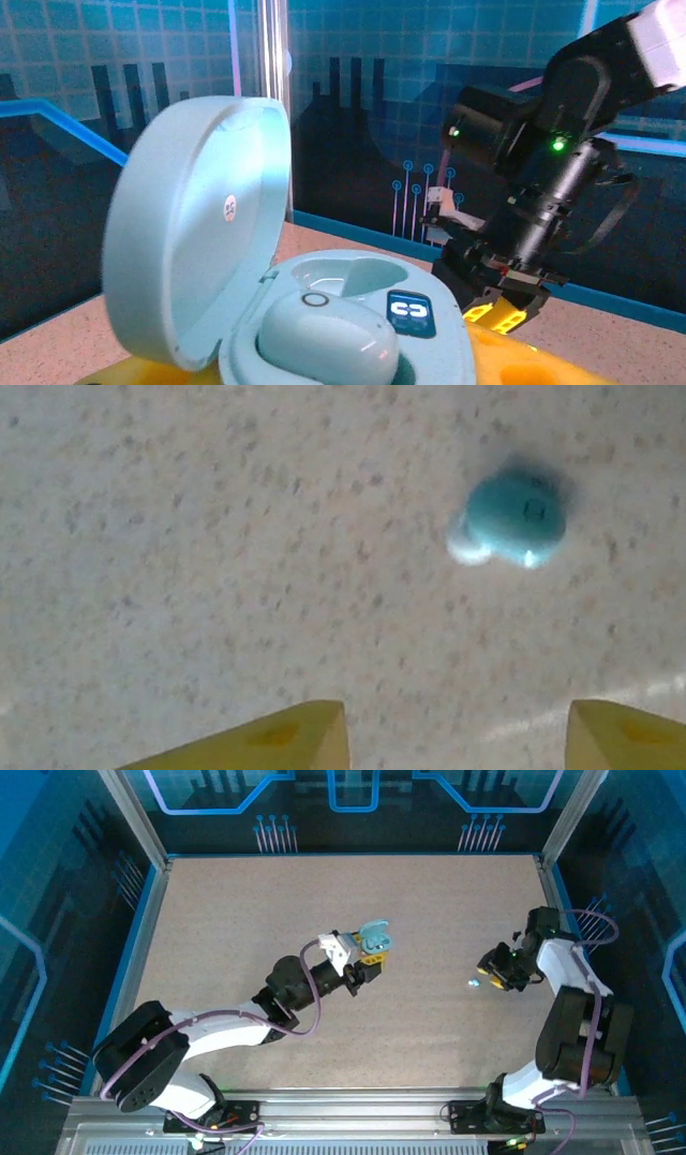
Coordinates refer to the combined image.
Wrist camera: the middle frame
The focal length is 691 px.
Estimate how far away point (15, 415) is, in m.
0.217
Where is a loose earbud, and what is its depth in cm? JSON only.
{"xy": [511, 520], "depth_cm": 13.8}
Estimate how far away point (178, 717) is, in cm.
23.5
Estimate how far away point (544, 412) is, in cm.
14.0
